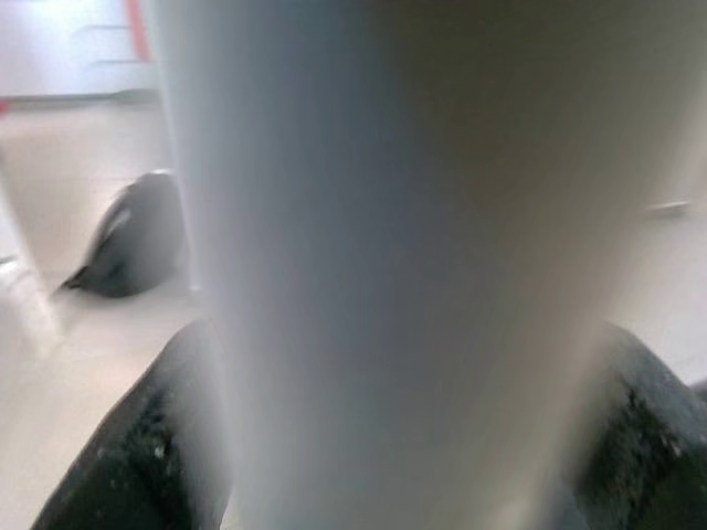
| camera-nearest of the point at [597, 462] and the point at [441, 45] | the point at [441, 45] |
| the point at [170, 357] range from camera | 7.4 cm |
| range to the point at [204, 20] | 8.2 cm |
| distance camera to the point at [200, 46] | 7.6 cm |
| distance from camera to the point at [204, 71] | 6.6 cm |
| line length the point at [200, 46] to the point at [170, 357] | 5.3 cm |
